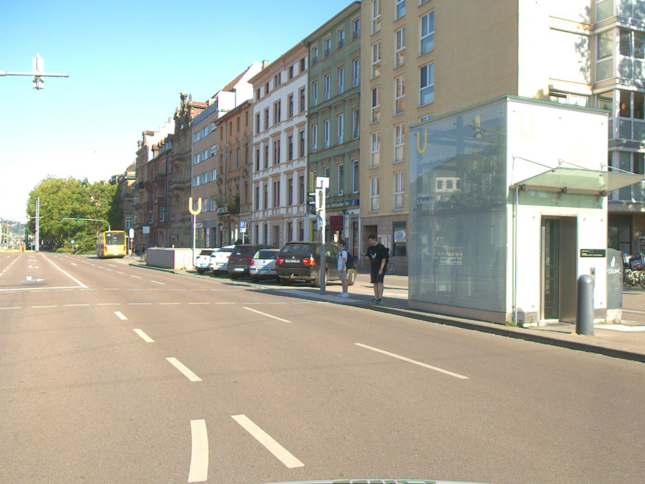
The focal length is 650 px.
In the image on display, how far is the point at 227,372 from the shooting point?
7804 millimetres

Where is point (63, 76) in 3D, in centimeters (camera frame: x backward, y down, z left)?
(-1808, -432, 707)

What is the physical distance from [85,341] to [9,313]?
4686 millimetres

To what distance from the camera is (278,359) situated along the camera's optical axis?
8692 millimetres

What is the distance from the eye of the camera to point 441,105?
112ft

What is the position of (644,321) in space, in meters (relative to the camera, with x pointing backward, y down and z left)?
(-13.67, 1.62, -6.89)

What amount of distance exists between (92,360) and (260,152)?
54.7 m

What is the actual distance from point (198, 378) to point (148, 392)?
2.37 feet

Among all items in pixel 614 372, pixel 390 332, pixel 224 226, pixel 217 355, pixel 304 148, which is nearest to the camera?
pixel 614 372

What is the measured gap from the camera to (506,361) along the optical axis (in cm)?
883

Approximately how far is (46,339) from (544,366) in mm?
7485

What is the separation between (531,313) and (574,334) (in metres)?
1.59

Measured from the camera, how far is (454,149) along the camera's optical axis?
13.9 metres

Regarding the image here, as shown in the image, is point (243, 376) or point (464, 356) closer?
point (243, 376)

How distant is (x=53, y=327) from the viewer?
1179cm

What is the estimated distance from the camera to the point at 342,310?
50.9ft

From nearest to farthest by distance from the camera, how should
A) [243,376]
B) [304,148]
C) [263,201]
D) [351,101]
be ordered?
[243,376]
[351,101]
[304,148]
[263,201]

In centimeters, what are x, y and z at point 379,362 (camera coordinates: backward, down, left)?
(-862, 152, -76)

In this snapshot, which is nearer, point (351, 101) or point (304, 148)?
point (351, 101)

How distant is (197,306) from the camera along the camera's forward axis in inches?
621

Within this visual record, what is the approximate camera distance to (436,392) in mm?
6931

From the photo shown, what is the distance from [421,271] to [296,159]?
39710 millimetres

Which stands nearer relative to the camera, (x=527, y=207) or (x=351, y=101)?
(x=527, y=207)
